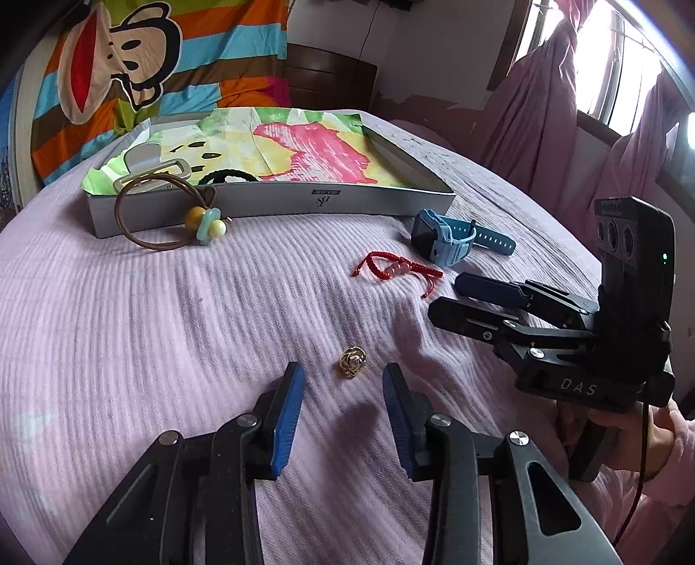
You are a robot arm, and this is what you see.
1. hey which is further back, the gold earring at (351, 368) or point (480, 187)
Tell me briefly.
I'd go with point (480, 187).
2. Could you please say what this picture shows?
A gripper's two black and blue fingers are positioned around a small gold-coloured item on a pinkish ribbed cloth, with a watch, a red bracelet, a hair tie and a shallow box nearby, and another handheld gripper on the right.
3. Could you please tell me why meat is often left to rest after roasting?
Resting lets the juices settle back through the meat, so less is lost when it is carved.
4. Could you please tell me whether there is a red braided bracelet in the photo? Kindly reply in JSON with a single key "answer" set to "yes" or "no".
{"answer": "yes"}
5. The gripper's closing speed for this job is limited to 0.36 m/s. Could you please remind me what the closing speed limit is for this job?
The closing speed limit for this job is 0.36 m/s.
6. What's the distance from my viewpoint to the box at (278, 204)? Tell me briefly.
18.3 cm, roughly.
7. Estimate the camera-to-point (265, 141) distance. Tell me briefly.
About 29.8 cm from the camera.
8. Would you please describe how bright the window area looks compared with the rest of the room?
The window area is very bright and looks washed out, while the rest of the room is dimmer.
